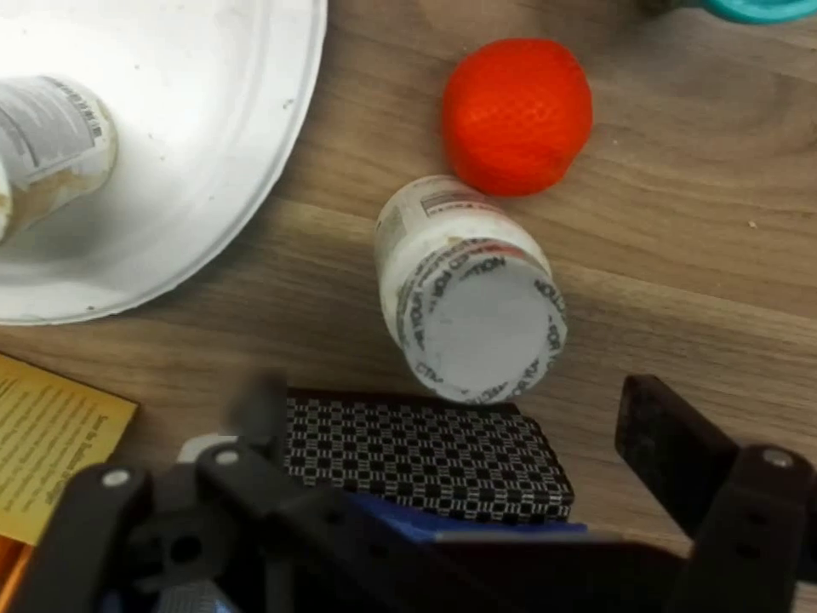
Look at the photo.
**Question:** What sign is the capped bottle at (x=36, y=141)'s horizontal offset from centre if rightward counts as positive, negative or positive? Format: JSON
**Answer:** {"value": "negative"}

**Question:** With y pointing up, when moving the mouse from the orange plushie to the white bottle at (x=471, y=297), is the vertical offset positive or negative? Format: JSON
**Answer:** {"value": "negative"}

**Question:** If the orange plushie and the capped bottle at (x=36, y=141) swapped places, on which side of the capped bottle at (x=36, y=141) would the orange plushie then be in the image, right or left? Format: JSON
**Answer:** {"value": "left"}

